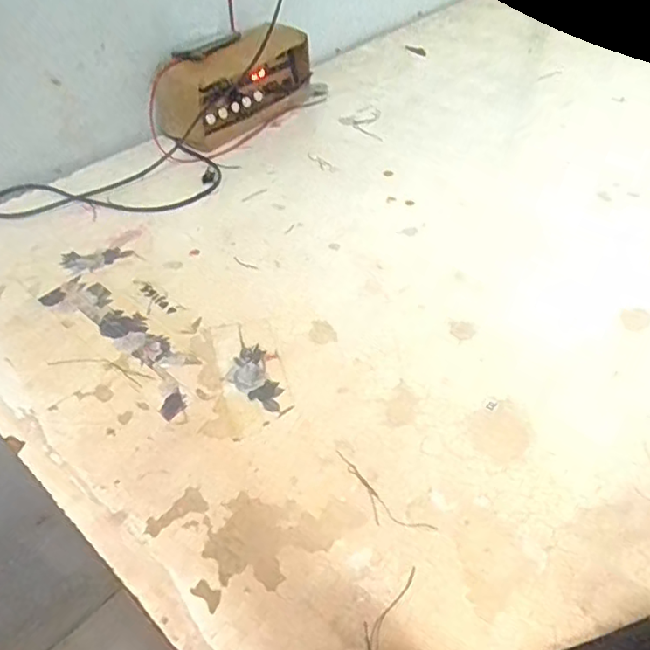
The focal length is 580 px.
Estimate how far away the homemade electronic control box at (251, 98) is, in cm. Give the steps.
Endpoints: (154, 120), (310, 58)
True span ≈ 19.4 cm
Apparent span = √((310 - 154)² + (120 - 58)²) = 168 px
Distance from the camera = focal length × true span / apparent span = 580 × 19.4 / 168 = 67.0 cm
